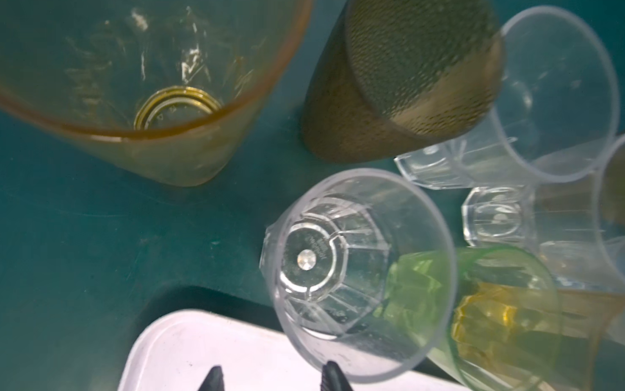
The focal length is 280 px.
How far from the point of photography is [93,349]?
5.98 inches

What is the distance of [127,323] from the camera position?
0.525 ft

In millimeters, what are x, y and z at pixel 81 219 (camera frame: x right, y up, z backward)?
(-143, -14, -157)

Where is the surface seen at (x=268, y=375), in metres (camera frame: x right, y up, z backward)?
(-0.030, -0.113, -0.183)

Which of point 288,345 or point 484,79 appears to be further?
point 288,345

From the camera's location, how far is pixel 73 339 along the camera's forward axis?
0.149 m

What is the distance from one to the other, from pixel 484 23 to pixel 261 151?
133 mm

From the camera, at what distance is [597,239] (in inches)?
6.65

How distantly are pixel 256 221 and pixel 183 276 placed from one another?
59 mm

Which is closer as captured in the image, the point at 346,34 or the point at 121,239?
the point at 346,34

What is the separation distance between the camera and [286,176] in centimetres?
20.5

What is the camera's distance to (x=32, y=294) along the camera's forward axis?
0.144m

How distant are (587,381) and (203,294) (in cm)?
21.3

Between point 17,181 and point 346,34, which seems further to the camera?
point 17,181

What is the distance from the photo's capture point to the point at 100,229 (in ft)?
0.526

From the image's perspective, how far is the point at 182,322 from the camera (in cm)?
16.8

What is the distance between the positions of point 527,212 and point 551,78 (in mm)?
75

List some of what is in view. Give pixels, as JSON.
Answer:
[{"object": "end clear faceted tumbler", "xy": [355, 268]}]
